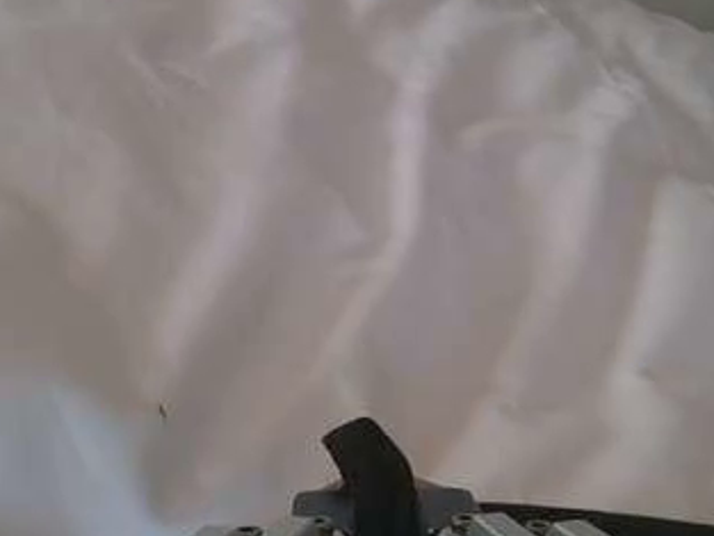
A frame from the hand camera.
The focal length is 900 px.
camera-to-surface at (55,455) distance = 19.2 centimetres.
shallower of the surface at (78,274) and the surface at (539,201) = The surface at (78,274).
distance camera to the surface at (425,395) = 27.5 centimetres.
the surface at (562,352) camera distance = 32.6 centimetres.
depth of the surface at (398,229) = 36.4 centimetres.
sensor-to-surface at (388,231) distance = 35.9 centimetres.
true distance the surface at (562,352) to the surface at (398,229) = 8.3 centimetres.
